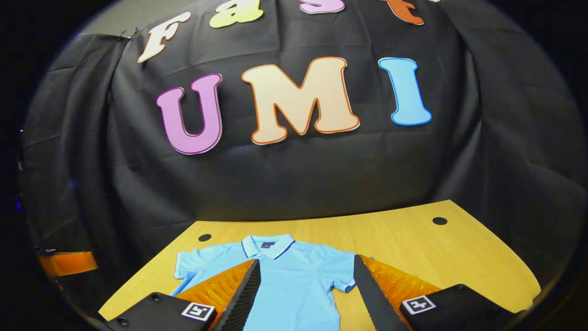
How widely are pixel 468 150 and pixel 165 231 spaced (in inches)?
55.65

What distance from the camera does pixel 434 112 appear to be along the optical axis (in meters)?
0.560

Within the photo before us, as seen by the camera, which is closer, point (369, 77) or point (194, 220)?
point (369, 77)

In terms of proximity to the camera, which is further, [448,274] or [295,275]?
[295,275]

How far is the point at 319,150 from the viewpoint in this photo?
624 millimetres

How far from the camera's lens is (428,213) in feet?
1.696

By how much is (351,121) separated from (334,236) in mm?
418

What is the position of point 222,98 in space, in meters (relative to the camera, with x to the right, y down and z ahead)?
(-0.248, -0.264, 0.598)

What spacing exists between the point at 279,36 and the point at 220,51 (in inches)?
8.72

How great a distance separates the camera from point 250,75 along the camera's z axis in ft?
1.900

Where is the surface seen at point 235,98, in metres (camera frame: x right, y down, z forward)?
(-0.201, -0.259, 0.598)

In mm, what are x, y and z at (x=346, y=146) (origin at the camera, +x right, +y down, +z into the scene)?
(171, -72, 616)

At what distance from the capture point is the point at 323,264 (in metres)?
0.417

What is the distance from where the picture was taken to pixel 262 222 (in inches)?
27.36

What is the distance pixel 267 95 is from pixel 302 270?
23.42 inches

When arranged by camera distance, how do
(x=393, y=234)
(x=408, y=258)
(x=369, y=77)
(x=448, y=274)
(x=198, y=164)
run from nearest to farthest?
(x=448, y=274) < (x=408, y=258) < (x=393, y=234) < (x=369, y=77) < (x=198, y=164)

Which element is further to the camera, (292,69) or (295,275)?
(292,69)

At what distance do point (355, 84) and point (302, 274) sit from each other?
2.168 ft

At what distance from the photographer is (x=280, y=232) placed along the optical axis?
60.7 centimetres

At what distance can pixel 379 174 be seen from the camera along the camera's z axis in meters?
0.626

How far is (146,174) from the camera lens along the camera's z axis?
2.158ft

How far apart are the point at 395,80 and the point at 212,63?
66.3 centimetres

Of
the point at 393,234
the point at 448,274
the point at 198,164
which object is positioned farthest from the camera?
the point at 198,164
